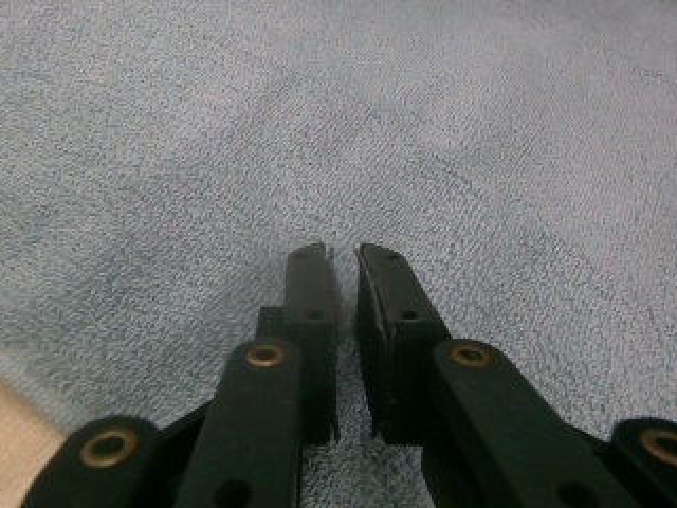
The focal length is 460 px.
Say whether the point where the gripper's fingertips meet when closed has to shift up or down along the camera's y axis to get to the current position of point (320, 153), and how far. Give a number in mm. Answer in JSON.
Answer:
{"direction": "up", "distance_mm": 38}

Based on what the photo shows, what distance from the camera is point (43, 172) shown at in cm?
10.0

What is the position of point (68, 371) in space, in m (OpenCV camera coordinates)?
(-0.049, 0.022, 0.080)

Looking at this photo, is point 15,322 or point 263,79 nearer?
point 15,322

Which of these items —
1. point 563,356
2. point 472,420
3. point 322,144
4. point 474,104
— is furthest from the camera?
point 474,104

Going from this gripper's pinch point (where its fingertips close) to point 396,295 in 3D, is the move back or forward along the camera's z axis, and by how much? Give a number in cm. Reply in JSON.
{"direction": "back", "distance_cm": 3.1}

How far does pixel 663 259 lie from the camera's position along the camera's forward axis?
15.1 centimetres

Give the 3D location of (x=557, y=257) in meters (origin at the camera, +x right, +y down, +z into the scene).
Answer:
(0.062, 0.001, 0.137)

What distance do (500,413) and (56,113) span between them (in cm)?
12.5

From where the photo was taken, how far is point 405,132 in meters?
0.160

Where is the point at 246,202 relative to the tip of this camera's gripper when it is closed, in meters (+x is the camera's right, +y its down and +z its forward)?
(-0.023, -0.021, 0.001)

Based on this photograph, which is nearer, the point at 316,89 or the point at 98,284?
the point at 98,284

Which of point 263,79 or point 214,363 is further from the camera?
point 263,79

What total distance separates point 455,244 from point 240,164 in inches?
2.48

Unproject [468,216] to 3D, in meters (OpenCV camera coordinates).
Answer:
(0.038, -0.011, 0.138)

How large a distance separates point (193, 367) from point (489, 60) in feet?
0.576

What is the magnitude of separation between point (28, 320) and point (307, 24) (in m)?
0.151

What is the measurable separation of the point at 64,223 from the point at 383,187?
0.085 m

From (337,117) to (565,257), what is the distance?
0.271 ft

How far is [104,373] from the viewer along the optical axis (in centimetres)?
8.1

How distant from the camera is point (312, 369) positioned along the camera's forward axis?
0.074m

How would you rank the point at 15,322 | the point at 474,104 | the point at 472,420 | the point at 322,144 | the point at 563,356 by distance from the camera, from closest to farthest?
the point at 472,420 < the point at 15,322 < the point at 563,356 < the point at 322,144 < the point at 474,104

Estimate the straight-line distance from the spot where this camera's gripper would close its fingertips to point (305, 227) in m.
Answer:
0.016

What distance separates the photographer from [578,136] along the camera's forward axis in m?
0.183

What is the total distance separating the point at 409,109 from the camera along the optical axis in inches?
6.62

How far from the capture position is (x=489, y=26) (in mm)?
211

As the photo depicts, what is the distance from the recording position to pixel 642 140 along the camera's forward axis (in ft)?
0.627
